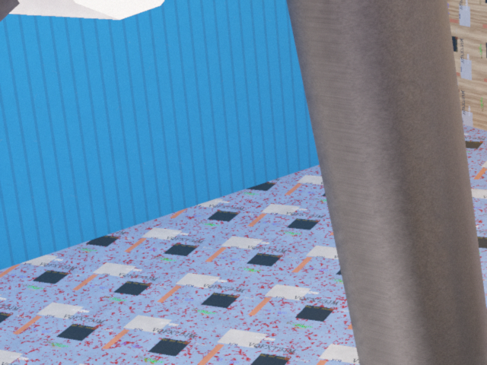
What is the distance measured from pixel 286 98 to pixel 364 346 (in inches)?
131.64

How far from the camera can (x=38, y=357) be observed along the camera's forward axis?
288.7cm

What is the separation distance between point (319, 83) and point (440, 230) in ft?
0.274

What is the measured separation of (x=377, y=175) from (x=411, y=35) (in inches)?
2.41

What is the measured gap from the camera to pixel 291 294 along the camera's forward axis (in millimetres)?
3094

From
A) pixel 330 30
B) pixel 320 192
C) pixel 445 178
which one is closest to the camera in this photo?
pixel 330 30

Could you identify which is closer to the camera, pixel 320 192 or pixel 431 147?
pixel 431 147

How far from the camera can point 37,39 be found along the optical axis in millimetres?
3316

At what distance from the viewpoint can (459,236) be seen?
512mm

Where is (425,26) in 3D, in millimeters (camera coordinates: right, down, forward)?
(70, -60, 461)

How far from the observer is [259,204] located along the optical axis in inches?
146.58

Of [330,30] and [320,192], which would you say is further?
[320,192]

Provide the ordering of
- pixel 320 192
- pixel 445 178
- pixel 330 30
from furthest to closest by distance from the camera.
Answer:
pixel 320 192 > pixel 445 178 > pixel 330 30

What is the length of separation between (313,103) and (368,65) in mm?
37

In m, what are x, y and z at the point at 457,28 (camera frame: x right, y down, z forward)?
(0.743, -0.534, 4.183)

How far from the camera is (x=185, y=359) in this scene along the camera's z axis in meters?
2.814

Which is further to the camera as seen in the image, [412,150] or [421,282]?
[421,282]

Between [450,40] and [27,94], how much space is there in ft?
9.650

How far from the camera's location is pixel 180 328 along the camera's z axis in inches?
116.89

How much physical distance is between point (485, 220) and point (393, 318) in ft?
9.801

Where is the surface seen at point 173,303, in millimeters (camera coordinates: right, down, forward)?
(-179, 312, 3104)

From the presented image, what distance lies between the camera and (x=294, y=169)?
396.3 centimetres

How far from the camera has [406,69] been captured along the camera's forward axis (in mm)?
464
